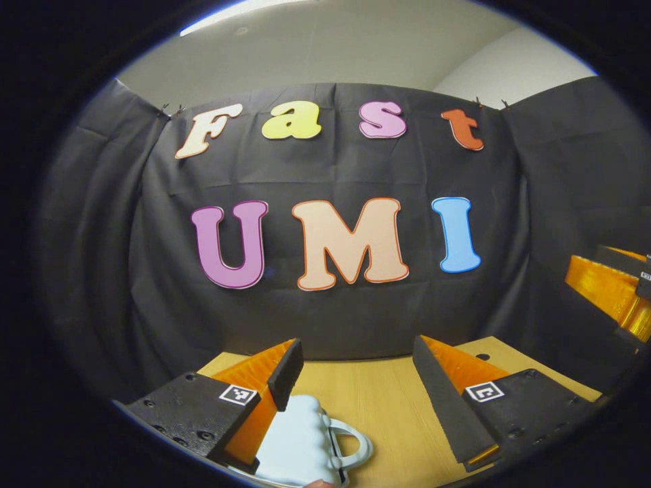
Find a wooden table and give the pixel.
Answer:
[384, 414]

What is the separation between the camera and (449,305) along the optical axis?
1.969ft

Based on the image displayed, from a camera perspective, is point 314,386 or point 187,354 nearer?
point 314,386

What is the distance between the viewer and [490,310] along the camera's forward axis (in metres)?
0.590

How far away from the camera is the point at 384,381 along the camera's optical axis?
1.530 feet

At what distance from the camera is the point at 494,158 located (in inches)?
23.02

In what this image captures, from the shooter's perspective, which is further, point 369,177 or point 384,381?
point 369,177

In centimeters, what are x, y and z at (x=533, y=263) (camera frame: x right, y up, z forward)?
(78.3, -8.1, 53.9)

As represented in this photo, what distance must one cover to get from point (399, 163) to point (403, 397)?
0.756 metres

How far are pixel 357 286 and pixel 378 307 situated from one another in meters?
0.102

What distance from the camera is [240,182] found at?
623 millimetres

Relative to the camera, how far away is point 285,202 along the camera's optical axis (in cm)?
61.2

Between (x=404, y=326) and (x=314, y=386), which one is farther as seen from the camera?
(x=404, y=326)

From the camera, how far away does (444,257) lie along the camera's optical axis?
23.45 inches

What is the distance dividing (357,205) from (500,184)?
564 mm

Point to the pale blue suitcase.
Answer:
(298, 444)

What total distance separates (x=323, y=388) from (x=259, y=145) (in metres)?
0.847

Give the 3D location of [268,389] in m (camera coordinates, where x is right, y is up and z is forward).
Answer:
(-0.025, -0.065, 0.066)

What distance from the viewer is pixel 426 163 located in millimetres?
602
